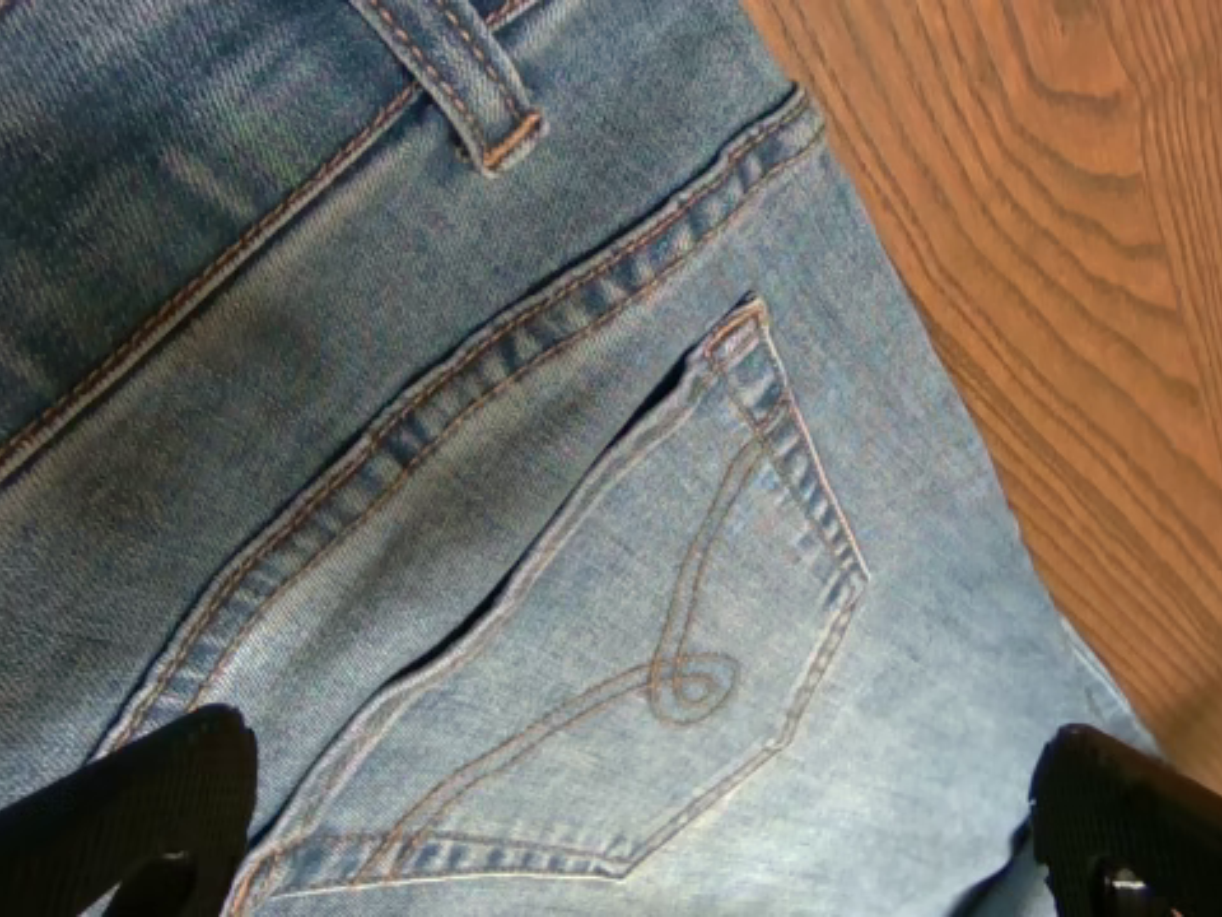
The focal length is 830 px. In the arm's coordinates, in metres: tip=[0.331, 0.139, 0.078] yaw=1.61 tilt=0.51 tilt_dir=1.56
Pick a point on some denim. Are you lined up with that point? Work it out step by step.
Denim: at (400, 419)
Spot straight below the gripper: (425, 451)
Gap right in the picture ≈ -0.004 m
Gap up in the picture ≈ 0.008 m
Picture right, in the arm's axes = (cos(yaw), sin(yaw)) = (cos(1.61), sin(1.61)) = (-0.039, 0.999)
Picture up, in the arm's axes = (-sin(yaw), cos(yaw)) = (-0.999, -0.039)
Move = gap right × picture right + gap up × picture up = -0.004 × (-0.039, 0.999) + 0.008 × (-0.999, -0.039) = (-0.008, -0.004) m
Goal = tip + move = (0.331, 0.139) + (-0.008, -0.004) = (0.323, 0.135) m
Distance to move = √((-0.008)² + (-0.004)²) = 0.009 m
Lined up (within 0.02 m)? 0.009 < 0.02, so yes
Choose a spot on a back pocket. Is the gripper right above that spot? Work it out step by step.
Back pocket: at (535, 760)
Spot straight below the gripper: (425, 451)
Gap right in the picture ≈ 0.017 m
Gap up in the picture ≈ -0.091 m
Picture right, in the arm's axes = (cos(yaw), sin(yaw)) = (cos(1.61), sin(1.61)) = (-0.039, 0.999)
Picture up, in the arm's axes = (-sin(yaw), cos(yaw)) = (-0.999, -0.039)
Move = gap right × picture right + gap up × picture up = 0.017 × (-0.039, 0.999) + (-0.091) × (-0.999, -0.039) = (0.090, 0.021) m
Goal = tip + move = (0.331, 0.139) + (0.090, 0.021) = (0.421, 0.160) m
Distance to move = √(0.090² + 0.021²) = 0.092 m
Lined up (within 0.02 m)? 0.092 ≥ 0.02, so no
